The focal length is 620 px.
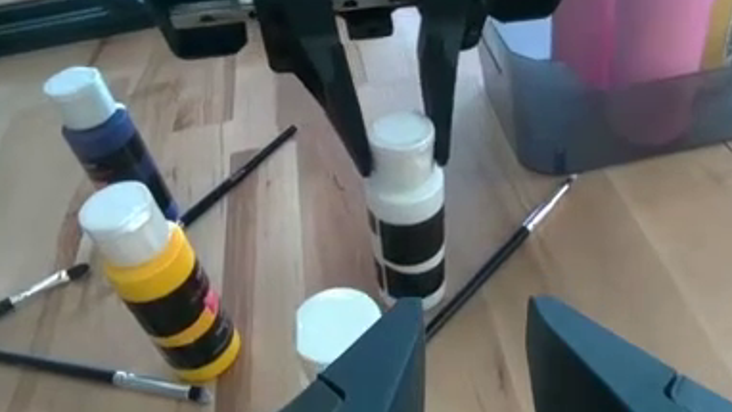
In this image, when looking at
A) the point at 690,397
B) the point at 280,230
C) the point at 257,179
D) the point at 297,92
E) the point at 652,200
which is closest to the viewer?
the point at 690,397

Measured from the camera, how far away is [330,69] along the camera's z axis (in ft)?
0.811

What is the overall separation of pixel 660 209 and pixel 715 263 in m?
0.043

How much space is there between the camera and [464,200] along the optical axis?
35.4cm

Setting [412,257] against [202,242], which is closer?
[412,257]

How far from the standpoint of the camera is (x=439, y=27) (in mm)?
253

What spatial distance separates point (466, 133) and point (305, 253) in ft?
0.439

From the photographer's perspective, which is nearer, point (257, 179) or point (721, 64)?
point (721, 64)

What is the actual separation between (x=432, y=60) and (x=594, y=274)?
5.32 inches

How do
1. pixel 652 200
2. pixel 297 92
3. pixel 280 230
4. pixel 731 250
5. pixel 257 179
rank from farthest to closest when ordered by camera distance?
pixel 297 92, pixel 257 179, pixel 280 230, pixel 652 200, pixel 731 250

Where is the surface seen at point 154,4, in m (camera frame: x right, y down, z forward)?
(-0.081, -0.078, 0.251)

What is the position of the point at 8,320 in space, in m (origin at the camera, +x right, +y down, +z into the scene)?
(-0.188, 0.061, 0.346)

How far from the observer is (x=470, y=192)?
0.357 meters

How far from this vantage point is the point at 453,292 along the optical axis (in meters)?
0.306

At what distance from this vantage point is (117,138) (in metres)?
0.335

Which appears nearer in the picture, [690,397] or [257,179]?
[690,397]

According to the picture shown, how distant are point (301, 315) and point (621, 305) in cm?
16.9

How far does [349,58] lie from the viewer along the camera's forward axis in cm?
49.5

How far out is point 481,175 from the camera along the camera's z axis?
0.366 m

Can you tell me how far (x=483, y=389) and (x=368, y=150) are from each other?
115 mm

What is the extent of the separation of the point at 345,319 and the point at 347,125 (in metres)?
0.090

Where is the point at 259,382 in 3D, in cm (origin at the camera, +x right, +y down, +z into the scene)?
(-4.8, 8.1, 28.9)

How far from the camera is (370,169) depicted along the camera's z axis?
0.812 feet
